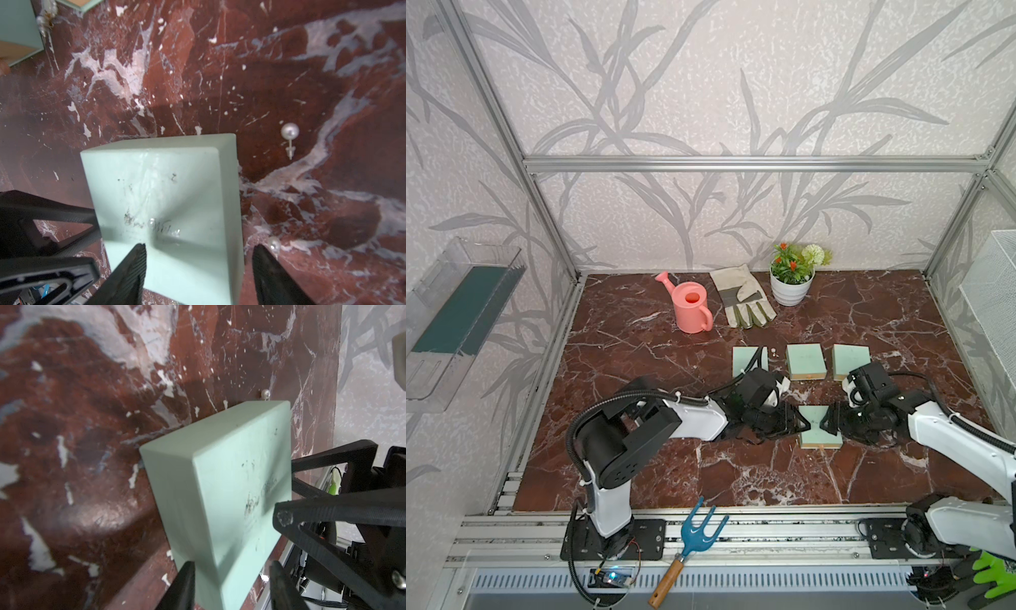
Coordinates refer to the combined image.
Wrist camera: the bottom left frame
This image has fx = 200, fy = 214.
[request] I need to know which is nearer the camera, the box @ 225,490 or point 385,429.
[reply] the box @ 225,490
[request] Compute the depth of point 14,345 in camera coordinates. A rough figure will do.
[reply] around 6 cm
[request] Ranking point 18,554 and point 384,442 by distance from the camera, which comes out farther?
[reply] point 384,442
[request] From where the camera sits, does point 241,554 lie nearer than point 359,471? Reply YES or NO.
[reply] YES
